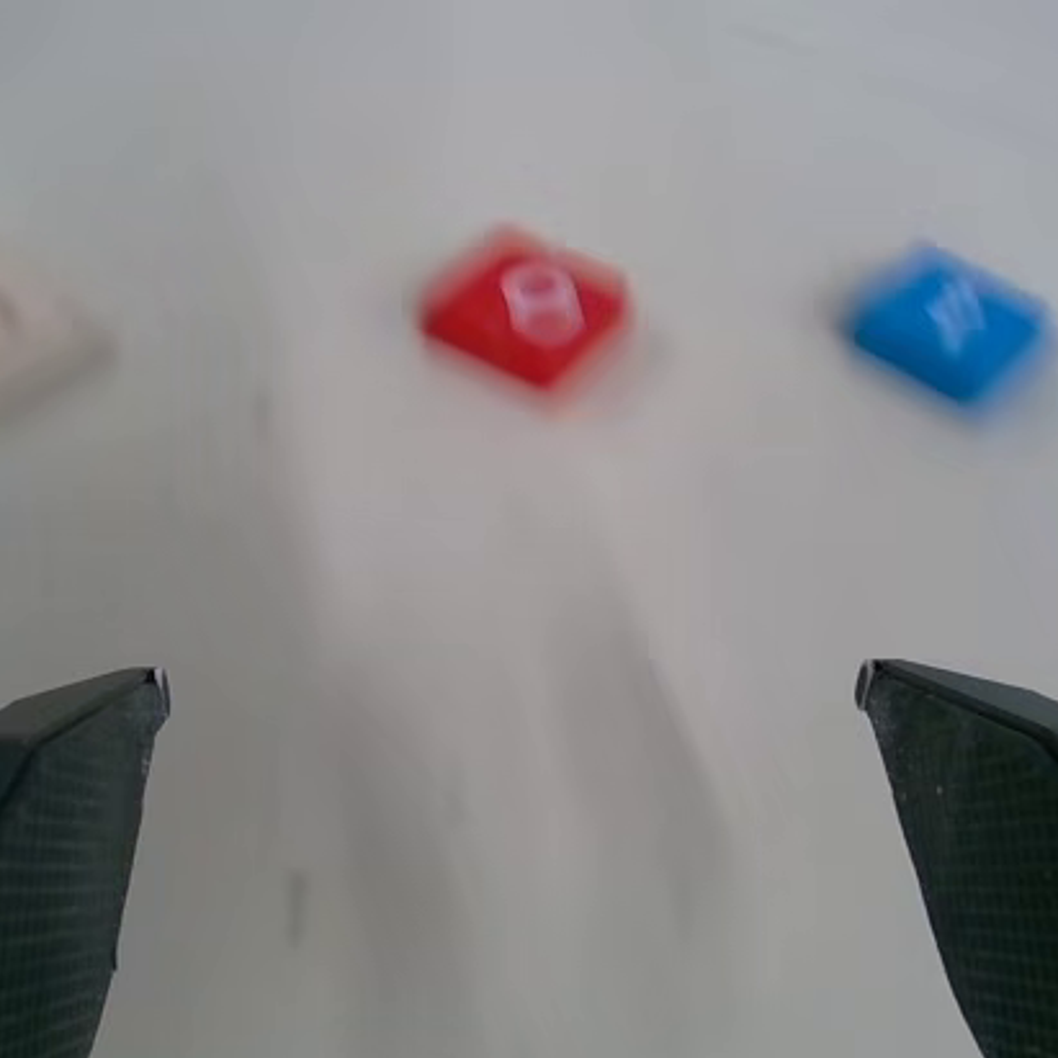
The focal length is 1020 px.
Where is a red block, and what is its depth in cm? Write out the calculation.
Position in the image: (531, 310)
Endpoints: (447, 271), (607, 343)
Size in pixels = √((607 - 447)² + (343 - 271)²) = 175 px
Physical size ≈ 3.7 cm
Depth = focal length × physical size / size in pixels = 1020 × 3.7 / 175 = 21.6 cm
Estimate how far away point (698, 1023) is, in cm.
13.0
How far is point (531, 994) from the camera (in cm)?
13.2
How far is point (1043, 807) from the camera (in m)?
0.073
